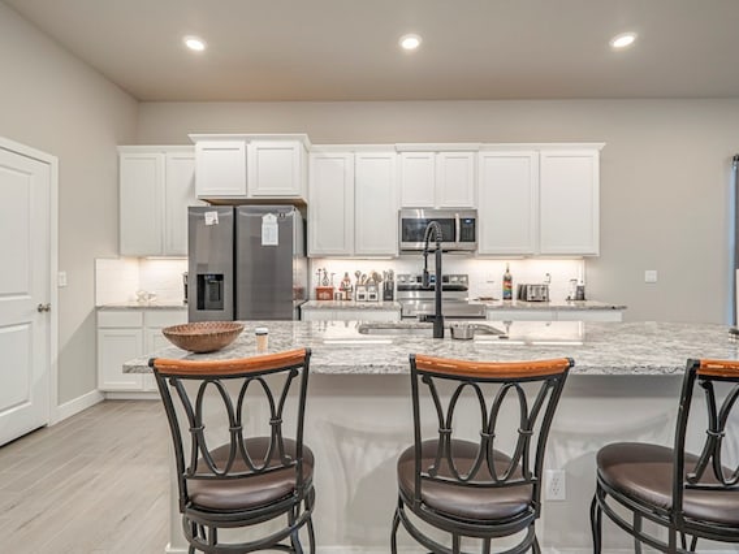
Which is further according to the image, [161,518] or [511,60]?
[511,60]

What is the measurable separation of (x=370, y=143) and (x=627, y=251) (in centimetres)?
305

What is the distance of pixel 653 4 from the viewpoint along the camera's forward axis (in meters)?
2.85

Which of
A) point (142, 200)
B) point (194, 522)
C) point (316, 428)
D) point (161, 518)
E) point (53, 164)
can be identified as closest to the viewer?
point (194, 522)

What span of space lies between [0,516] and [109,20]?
3291mm

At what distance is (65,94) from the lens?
11.0 ft

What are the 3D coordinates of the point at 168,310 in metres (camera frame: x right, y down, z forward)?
(-1.92, 0.32, 3.72)

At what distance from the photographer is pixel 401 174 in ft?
13.4

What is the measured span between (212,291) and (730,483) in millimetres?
3468

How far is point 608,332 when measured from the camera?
2064 millimetres

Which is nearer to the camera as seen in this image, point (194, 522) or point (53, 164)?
point (194, 522)

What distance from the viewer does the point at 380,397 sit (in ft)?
5.41

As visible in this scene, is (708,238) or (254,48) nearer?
(254,48)

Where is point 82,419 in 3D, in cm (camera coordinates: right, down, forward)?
(-243, 121, 328)

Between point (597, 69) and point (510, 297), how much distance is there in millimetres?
2286

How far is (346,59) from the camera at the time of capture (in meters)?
3.47

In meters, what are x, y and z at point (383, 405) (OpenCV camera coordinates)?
(0.05, 0.53, 1.65)

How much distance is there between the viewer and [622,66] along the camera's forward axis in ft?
12.2

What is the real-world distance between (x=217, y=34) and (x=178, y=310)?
2.39 meters

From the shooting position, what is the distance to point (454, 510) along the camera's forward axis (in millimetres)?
1155

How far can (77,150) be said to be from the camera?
3.48m

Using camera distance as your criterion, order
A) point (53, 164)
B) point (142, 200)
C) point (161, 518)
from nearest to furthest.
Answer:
1. point (161, 518)
2. point (53, 164)
3. point (142, 200)

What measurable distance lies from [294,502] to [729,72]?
16.9 feet
